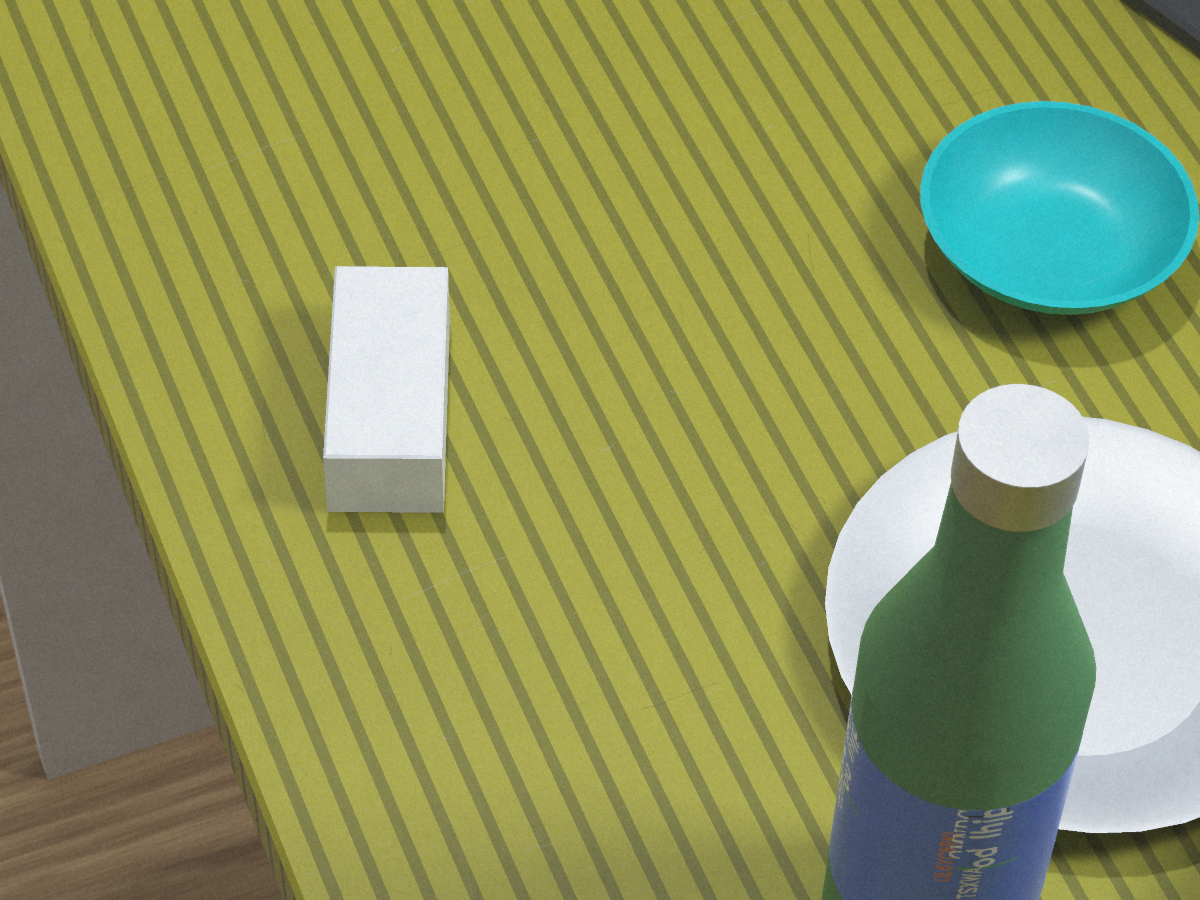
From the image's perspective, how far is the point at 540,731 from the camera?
3.062ft

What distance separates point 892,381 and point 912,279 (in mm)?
45

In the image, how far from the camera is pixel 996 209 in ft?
3.479

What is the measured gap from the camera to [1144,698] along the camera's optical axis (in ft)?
3.083

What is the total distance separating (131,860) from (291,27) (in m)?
0.801

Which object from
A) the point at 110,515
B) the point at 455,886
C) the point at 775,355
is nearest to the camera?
the point at 455,886

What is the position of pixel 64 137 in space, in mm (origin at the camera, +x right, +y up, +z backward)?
(-186, 108, -1078)

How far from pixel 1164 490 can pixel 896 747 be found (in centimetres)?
23.4

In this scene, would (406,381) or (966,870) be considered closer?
(966,870)

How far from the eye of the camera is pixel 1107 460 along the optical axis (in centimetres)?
98.4

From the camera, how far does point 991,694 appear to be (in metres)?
0.756

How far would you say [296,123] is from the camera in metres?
1.085

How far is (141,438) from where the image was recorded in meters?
0.998

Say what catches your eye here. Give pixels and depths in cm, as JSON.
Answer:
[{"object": "bottle", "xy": [972, 677], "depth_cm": 75.4}, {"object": "bowl", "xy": [1059, 206], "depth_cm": 106.2}]

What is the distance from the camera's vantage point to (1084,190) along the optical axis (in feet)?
3.494

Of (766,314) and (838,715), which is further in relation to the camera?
(766,314)

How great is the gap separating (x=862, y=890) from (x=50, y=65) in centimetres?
45.1

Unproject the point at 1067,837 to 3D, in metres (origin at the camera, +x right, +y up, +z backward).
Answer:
(0.138, -0.114, -0.914)
